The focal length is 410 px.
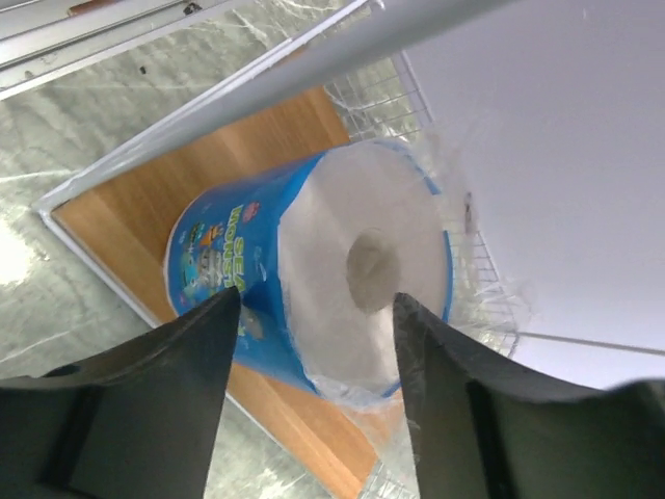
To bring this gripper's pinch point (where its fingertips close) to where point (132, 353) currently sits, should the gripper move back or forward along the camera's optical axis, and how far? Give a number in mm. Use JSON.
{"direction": "back", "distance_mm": 62}

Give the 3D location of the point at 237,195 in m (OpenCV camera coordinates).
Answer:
(-0.041, -0.025, 0.178)

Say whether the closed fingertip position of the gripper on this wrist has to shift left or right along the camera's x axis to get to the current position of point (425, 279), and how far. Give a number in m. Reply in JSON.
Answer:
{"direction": "right", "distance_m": 0.051}

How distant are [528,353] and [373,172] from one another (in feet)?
1.440

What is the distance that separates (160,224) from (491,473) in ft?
0.646

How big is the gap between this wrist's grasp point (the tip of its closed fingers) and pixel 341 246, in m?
0.024

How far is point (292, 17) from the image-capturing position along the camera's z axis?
0.287m

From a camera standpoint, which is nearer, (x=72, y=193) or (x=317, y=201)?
(x=317, y=201)

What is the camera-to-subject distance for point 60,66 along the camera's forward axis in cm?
20.0

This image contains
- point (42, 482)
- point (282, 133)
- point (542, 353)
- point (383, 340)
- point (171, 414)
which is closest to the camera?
point (42, 482)

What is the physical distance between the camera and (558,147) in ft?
1.090

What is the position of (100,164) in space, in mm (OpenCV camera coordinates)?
(-115, -44, 202)

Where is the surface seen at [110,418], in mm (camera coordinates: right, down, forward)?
(-37, 28, 67)

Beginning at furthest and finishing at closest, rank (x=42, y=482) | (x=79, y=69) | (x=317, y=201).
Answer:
(x=79, y=69)
(x=317, y=201)
(x=42, y=482)

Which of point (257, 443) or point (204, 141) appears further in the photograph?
point (257, 443)

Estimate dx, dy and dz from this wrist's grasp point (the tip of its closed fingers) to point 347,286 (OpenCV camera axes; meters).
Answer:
(0.012, -0.004, 0.013)

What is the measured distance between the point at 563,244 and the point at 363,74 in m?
0.246

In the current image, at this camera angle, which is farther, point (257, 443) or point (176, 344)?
point (257, 443)

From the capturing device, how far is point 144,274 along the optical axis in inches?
8.31

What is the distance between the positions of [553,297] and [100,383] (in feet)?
1.507

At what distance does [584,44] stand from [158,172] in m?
0.289

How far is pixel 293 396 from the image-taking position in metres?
0.276

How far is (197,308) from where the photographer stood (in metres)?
0.122

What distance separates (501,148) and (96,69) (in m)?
0.317

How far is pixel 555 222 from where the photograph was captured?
378 mm

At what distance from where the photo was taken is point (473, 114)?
0.361m

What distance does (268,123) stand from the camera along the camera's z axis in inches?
10.33
